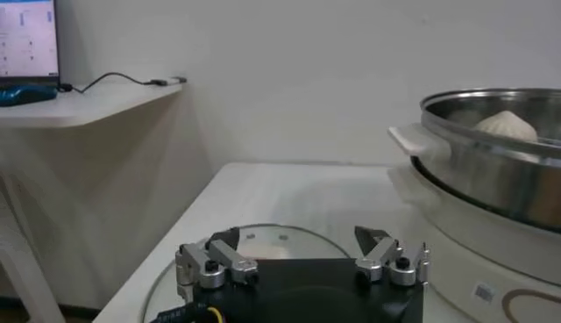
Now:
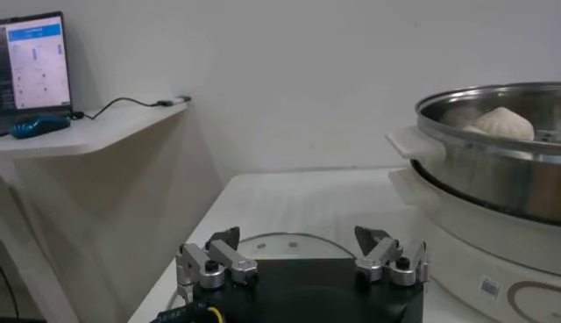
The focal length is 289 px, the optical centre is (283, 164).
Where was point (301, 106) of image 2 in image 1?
[300, 97]
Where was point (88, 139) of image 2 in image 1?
[75, 112]
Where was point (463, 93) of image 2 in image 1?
[469, 94]
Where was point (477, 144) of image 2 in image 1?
[483, 143]
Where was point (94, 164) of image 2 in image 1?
[81, 141]
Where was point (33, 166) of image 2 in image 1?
[16, 138]
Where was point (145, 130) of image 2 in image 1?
[137, 109]
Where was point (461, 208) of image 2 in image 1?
[462, 210]
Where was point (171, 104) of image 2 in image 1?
[165, 84]
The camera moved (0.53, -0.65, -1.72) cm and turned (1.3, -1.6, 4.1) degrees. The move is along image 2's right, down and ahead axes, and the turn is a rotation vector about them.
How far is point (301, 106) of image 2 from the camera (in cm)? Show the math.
Same point in image 1: (300, 97)
Lens distortion: small
With the camera's turn undone = (300, 97) rotated by (-1.3, 1.6, -4.1) degrees = (303, 102)
Shift in y = 102 − 106 = -4 px, too small to triangulate
Depth by eye ≈ 70.7 cm
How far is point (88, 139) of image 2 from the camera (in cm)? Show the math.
Same point in image 1: (75, 112)
Lens distortion: small
With the camera's turn undone = (75, 112) rotated by (-1.3, 1.6, -4.1) degrees = (85, 134)
Shift in y = 134 − 139 = -5 px, too small to triangulate
Depth by eye ≈ 47.4 cm
